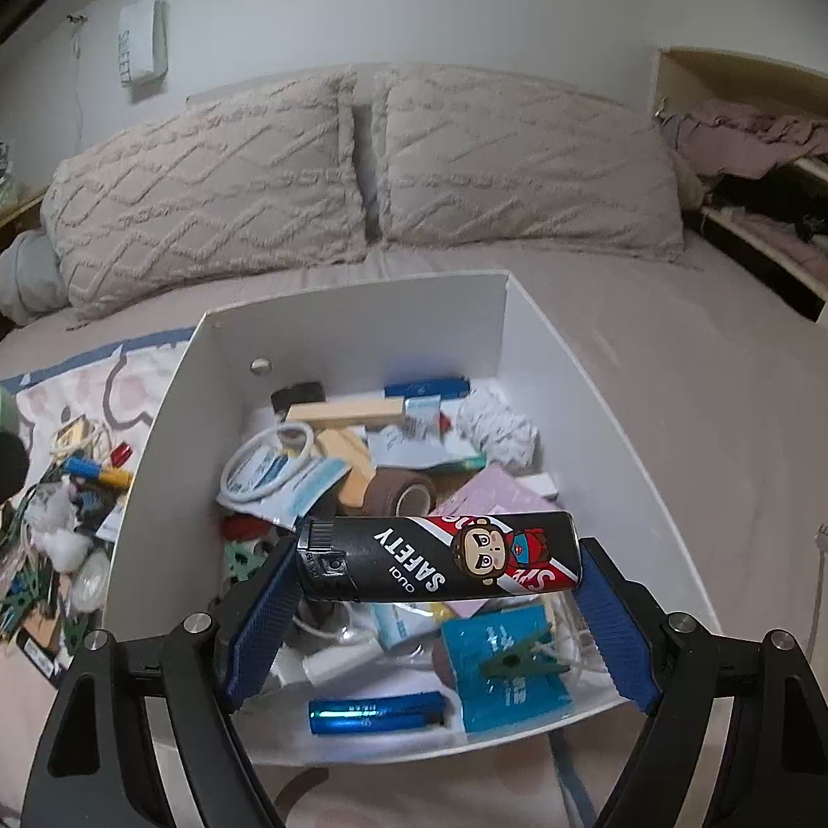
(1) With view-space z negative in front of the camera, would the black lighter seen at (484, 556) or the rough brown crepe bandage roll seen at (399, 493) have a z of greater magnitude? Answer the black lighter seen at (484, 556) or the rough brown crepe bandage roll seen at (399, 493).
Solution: the rough brown crepe bandage roll
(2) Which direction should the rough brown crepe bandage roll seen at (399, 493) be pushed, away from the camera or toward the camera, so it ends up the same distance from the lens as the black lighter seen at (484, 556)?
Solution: toward the camera
